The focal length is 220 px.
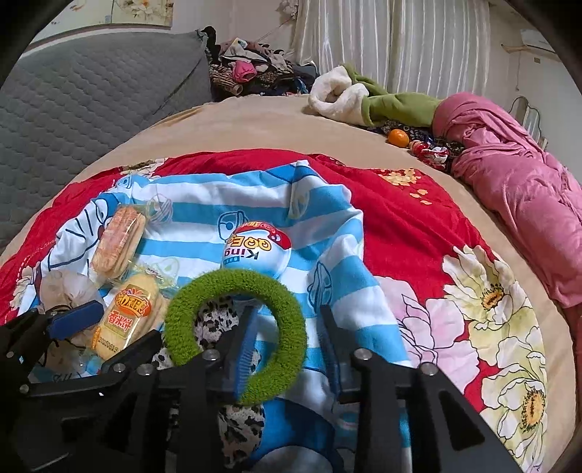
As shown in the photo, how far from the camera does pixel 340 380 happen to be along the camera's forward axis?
6.7 centimetres

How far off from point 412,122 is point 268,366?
0.694 meters

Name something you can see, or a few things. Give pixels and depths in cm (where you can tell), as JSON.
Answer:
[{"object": "fuzzy green scrunchie", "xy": [236, 331], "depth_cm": 9.5}, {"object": "leopard scrunchie", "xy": [215, 320], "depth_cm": 11.7}, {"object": "grey cushion", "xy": [91, 91]}, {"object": "red floral blanket", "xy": [418, 255], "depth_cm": 19.8}, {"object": "egg pack", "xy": [256, 251], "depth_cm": 14.4}, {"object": "pink quilt", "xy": [517, 189]}]

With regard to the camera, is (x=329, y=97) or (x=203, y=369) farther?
(x=329, y=97)

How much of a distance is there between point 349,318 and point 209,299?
0.078m

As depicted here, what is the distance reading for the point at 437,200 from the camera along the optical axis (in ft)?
0.851

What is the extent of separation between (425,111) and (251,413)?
73.5cm

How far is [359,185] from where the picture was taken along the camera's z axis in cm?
22.8

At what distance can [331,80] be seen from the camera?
2.118ft

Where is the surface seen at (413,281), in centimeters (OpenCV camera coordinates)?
(11.5, 2.5, 18.2)

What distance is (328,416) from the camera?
10.4 cm

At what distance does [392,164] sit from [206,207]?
0.387 m

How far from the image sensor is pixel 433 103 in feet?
1.446

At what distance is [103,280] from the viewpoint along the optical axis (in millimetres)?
152

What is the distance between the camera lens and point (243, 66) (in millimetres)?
1084

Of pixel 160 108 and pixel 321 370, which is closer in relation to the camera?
pixel 321 370

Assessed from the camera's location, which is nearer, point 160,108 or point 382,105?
point 382,105

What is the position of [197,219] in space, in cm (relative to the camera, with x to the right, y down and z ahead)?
(-9.2, -3.5, 20.8)
